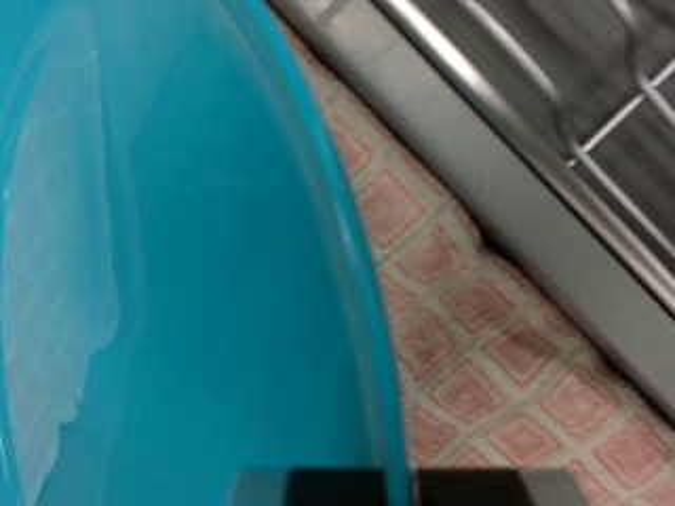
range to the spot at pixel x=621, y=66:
24 cm
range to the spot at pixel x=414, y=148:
17 cm
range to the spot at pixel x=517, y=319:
19 cm
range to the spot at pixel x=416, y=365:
20 cm
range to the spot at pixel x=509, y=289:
19 cm
